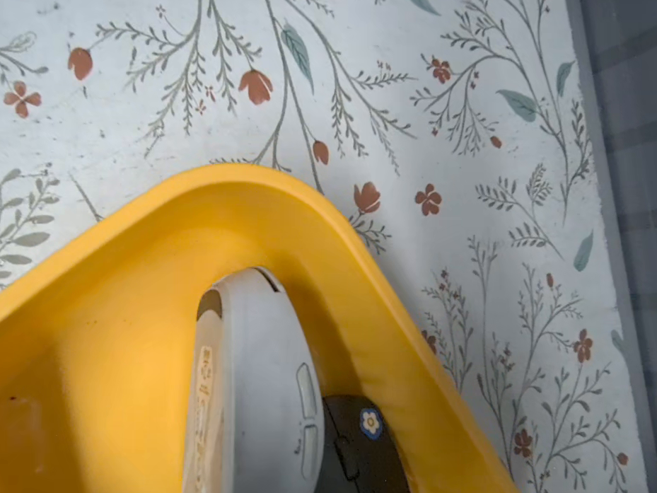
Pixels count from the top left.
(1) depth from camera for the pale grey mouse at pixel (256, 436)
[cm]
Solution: about 13.7 cm
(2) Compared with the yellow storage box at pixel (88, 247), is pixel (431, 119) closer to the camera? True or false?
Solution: false
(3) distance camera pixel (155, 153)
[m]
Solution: about 0.202 m
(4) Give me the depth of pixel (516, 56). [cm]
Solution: about 31.1 cm
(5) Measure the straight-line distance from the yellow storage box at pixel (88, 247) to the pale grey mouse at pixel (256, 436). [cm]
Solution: about 6.9 cm
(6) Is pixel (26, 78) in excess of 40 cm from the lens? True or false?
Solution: false
